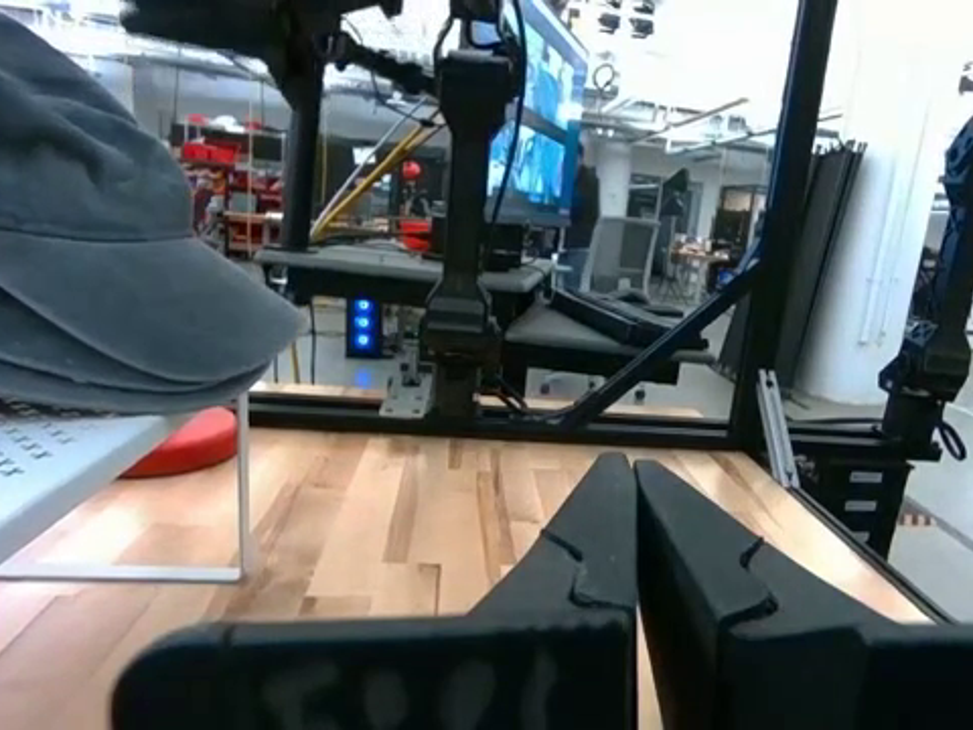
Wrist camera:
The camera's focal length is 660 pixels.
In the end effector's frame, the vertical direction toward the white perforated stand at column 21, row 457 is down.
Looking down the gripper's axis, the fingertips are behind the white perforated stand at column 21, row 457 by 0.12 m.
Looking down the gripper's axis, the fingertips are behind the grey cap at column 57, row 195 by 0.20 m.
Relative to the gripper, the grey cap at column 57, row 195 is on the left.
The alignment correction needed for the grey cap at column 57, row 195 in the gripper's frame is 0.24 m left and 0.03 m up.
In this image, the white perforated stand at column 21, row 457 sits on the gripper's left.
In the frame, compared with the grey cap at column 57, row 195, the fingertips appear lower.
